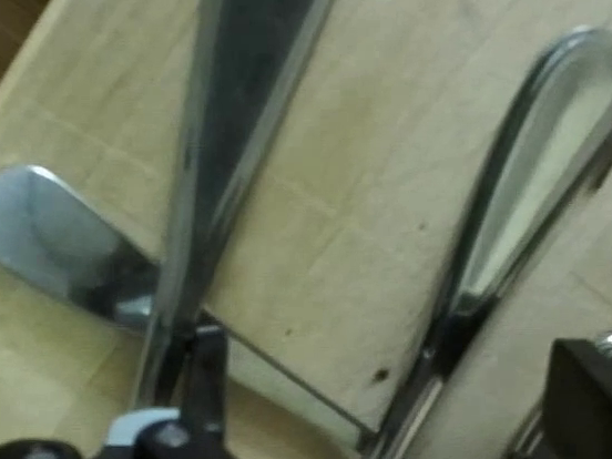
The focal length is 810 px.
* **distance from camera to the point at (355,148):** 0.16 meters
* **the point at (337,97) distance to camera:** 0.16 meters
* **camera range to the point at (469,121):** 0.16 meters
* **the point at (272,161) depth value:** 0.16 meters
